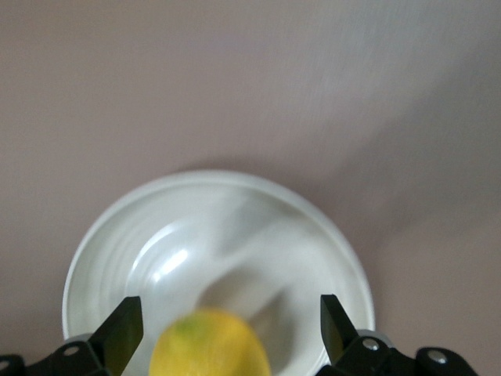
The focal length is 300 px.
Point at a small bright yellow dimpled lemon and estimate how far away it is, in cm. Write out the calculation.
Position in the image: (210, 342)
Opposite edges: (157, 342), (261, 342)
Size in the image = 261 - 157 = 104 px
Physical size ≈ 6.3 cm
Depth = focal length × physical size / size in the image = 300 × 6.3 / 104 = 18.2 cm
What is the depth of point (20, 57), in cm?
20.6
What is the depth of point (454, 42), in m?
0.180
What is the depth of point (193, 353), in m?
0.168
